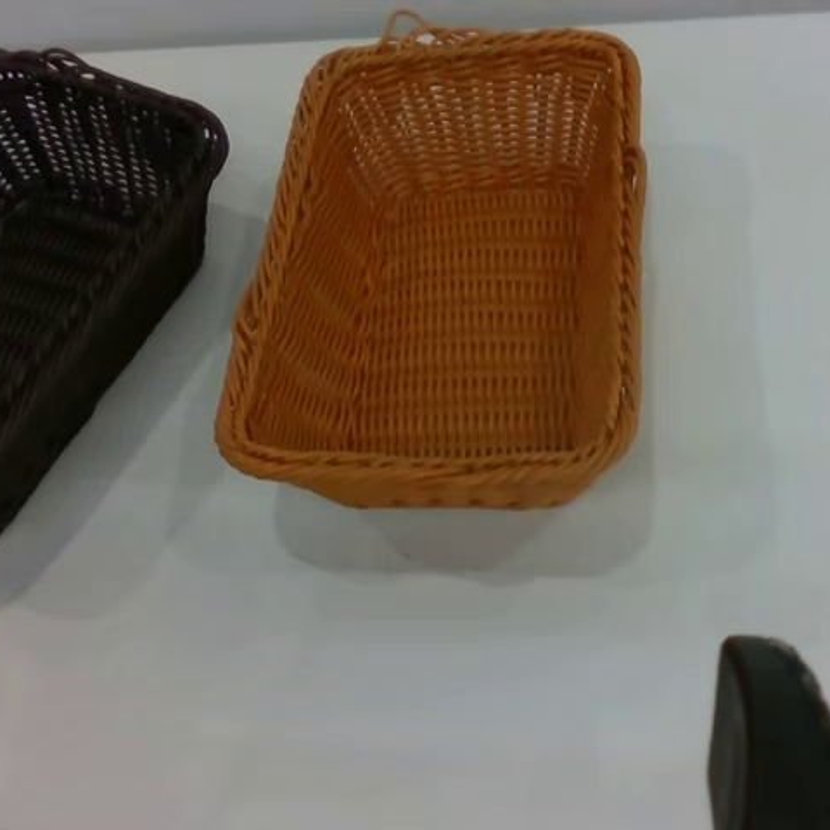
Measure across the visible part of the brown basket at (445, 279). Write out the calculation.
Physical span ≈ 18.5 cm
Opposite edges: (259, 262), (639, 268)
Span in pixels = √((639 − 259)² + (268 − 262)²) = 380 px
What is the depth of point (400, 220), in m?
0.623
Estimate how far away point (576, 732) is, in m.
0.463
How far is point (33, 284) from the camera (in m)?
0.641
